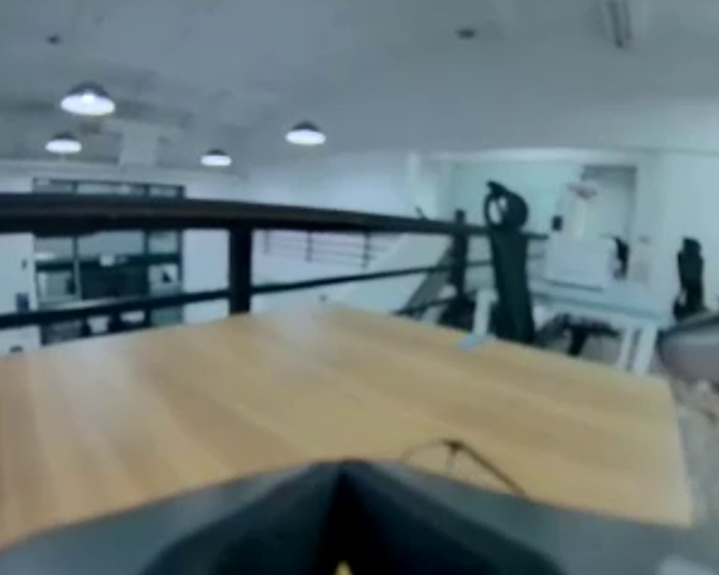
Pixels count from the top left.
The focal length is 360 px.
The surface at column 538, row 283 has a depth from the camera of 159.4 cm.
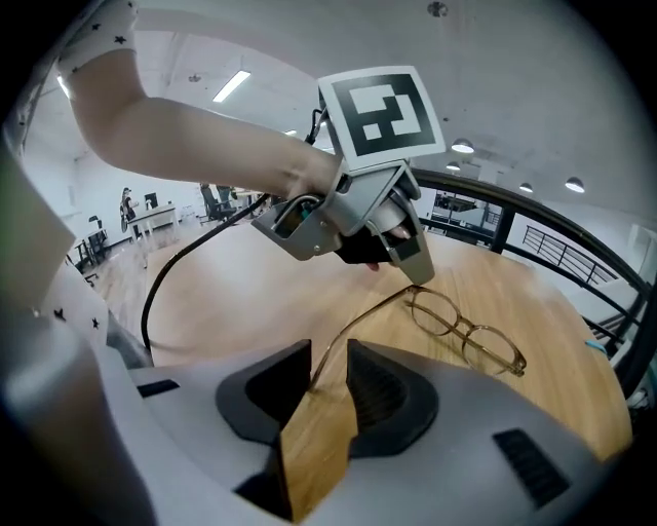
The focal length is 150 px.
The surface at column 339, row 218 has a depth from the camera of 11.2 cm.
